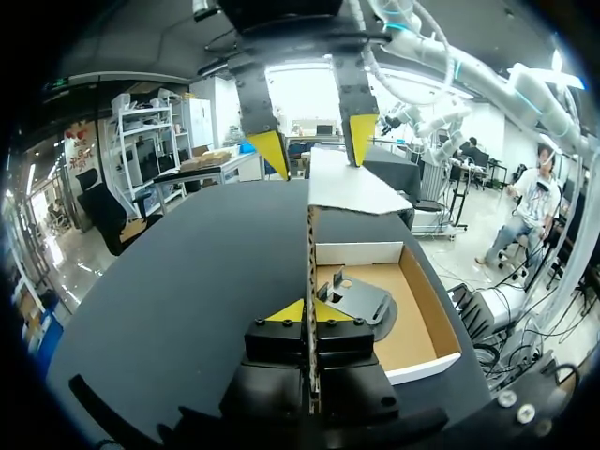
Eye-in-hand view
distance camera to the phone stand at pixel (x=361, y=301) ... 9.0 in
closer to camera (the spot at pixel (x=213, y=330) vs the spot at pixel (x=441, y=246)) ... the spot at pixel (x=213, y=330)
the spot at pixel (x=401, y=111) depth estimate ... 43.1 in
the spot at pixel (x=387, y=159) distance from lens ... 46.3 in
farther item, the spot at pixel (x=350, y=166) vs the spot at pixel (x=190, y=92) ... the spot at pixel (x=190, y=92)
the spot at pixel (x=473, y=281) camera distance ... 45.1 in
